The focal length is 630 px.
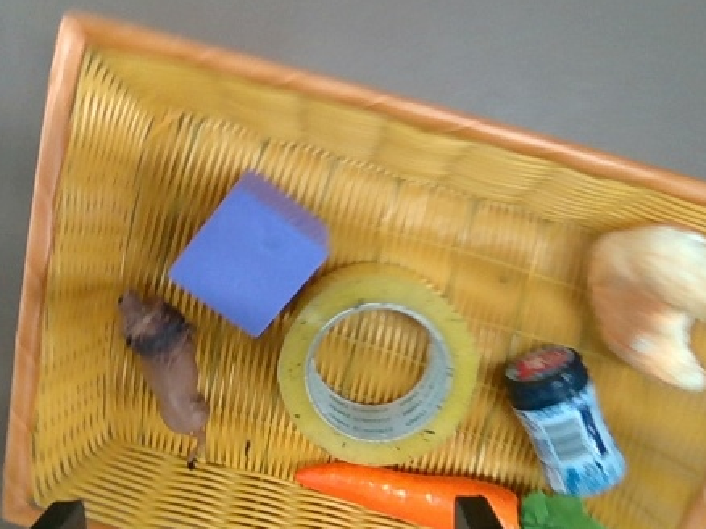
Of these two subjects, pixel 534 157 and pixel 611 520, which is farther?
pixel 611 520

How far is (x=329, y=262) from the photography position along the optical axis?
38.5 cm

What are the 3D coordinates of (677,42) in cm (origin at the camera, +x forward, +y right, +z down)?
(37.2, 18.6, -12.7)

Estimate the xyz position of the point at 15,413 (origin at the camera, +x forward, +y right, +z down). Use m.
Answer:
(0.325, -0.184, 0.081)

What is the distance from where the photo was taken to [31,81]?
36.3cm

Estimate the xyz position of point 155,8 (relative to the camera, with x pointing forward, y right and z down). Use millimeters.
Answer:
(358, -115, -149)

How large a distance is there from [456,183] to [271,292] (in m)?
0.126

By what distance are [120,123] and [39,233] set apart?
7.6 centimetres

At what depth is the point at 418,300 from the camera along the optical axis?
1.137 ft

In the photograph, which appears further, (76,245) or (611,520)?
(611,520)

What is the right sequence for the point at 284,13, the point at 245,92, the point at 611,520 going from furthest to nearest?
the point at 611,520, the point at 284,13, the point at 245,92

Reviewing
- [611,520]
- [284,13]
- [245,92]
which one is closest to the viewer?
[245,92]

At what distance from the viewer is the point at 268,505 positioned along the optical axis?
0.391 meters

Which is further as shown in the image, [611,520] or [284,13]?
[611,520]

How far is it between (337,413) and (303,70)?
0.206m

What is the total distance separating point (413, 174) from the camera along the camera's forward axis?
1.204 ft

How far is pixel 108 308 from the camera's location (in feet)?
1.229

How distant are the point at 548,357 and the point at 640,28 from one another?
7.77 inches

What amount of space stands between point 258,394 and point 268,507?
7.1 centimetres

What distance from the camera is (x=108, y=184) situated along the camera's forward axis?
1.136 feet

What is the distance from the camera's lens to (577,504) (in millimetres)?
371

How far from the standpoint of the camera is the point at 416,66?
14.54 inches

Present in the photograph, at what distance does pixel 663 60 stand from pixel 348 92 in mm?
198
